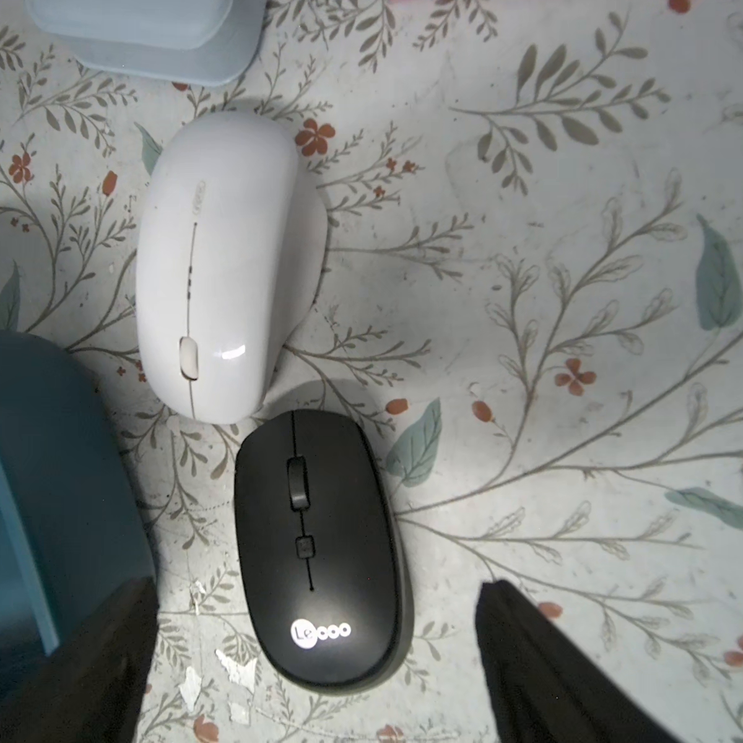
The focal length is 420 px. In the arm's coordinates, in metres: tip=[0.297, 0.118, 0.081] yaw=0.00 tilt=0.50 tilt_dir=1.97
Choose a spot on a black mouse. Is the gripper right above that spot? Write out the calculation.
Black mouse: at (328, 592)
Going straight down, the gripper lands at: (352, 523)
Gap right in the image ≈ -0.007 m
Gap up in the image ≈ -0.021 m
Image right, in the arm's axes = (cos(yaw), sin(yaw)) = (cos(0.00), sin(0.00)) = (1.000, 0.000)
Image up, in the arm's axes = (-sin(yaw), cos(yaw)) = (0.000, 1.000)
Move = gap right * image right + gap up * image up = -0.007 * (1.000, 0.000) + (-0.021) * (0.000, 1.000) = (-0.007, -0.021) m
New position = tip + move = (0.297, 0.118) + (-0.007, -0.021) = (0.290, 0.097) m
Length of the move = sqrt((-0.007)^2 + (-0.021)^2) = 0.022 m
Lined up (within 0.02 m)? 0.022 >= 0.02, so no
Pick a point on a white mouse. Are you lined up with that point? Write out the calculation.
White mouse: at (233, 215)
Going straight down, the gripper lands at: (352, 523)
Gap right in the image ≈ -0.040 m
Gap up in the image ≈ 0.097 m
Image right, in the arm's axes = (cos(yaw), sin(yaw)) = (cos(0.00), sin(0.00)) = (1.000, 0.000)
Image up, in the arm's axes = (-sin(yaw), cos(yaw)) = (0.000, 1.000)
Move = gap right * image right + gap up * image up = -0.040 * (1.000, 0.000) + 0.097 * (0.000, 1.000) = (-0.040, 0.097) m
New position = tip + move = (0.297, 0.118) + (-0.040, 0.097) = (0.257, 0.215) m
Length of the move = sqrt((-0.040)^2 + 0.097^2) = 0.105 m
Lined up (within 0.02 m)? 0.105 >= 0.02, so no
